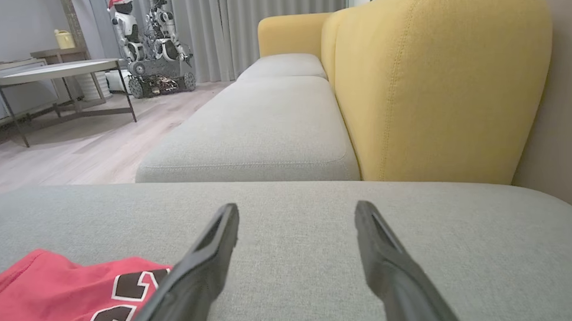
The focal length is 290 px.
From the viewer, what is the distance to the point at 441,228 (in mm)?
359

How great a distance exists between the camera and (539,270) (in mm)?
287

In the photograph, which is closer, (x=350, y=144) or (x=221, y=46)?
(x=350, y=144)

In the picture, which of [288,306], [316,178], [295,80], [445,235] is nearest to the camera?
[288,306]

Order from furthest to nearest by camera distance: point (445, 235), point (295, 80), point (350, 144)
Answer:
point (295, 80) → point (350, 144) → point (445, 235)

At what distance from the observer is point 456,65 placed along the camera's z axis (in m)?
0.511

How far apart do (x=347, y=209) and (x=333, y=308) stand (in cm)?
16.8

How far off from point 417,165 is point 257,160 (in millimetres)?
352

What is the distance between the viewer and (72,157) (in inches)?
68.35

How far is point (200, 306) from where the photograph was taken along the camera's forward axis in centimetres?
7.2

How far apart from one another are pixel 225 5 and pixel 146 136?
7.316 ft

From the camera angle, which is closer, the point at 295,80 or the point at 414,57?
the point at 414,57

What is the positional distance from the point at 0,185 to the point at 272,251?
1.829 meters

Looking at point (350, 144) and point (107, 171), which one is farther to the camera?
point (107, 171)

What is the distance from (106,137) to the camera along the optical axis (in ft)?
6.679

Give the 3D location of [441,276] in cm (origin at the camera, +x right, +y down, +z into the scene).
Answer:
(16.2, 12.1, 28.7)

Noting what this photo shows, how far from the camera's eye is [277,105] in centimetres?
101.7

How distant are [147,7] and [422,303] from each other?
168.38 inches

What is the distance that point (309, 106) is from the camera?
0.998m

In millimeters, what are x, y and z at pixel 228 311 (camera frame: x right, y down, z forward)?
(-55, 144, 265)

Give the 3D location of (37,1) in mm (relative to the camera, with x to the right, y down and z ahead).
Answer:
(-2333, -1498, 2815)

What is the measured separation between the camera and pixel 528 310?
24.6cm

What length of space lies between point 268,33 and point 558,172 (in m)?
2.729
